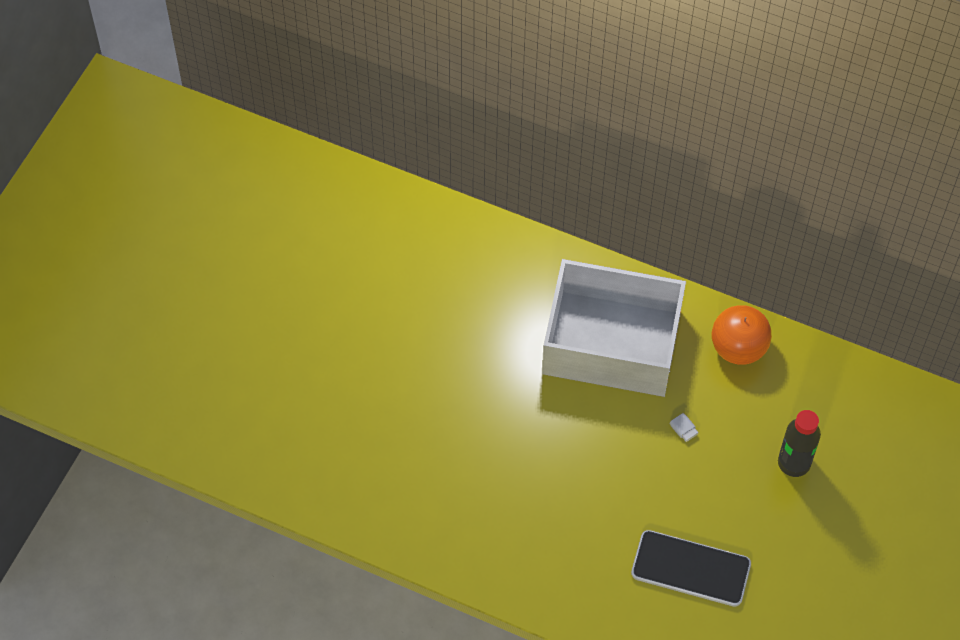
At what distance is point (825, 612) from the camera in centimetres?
277.6

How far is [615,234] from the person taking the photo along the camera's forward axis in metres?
3.443

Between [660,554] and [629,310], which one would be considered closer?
[660,554]

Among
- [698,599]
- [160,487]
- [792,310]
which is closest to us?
[698,599]

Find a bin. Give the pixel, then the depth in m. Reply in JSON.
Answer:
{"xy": [612, 327], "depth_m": 2.985}

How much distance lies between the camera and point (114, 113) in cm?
316.7

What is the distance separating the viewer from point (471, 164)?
3.456 metres

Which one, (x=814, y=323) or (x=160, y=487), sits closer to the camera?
(x=814, y=323)

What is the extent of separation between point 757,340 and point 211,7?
1097mm

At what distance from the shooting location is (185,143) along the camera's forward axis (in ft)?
10.303

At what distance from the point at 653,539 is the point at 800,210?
62.7cm

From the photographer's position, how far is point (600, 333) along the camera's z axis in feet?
9.775

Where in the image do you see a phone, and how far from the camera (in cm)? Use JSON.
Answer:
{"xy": [691, 568], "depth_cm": 279.7}

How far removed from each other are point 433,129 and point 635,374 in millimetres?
711

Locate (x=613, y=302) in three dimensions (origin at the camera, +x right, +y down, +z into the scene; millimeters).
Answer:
(191, -25, 3005)

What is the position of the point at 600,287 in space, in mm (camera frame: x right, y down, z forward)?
(171, -46, 2980)

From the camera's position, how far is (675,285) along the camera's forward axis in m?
2.934

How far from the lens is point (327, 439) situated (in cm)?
289.7

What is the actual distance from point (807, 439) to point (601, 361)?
0.991 ft
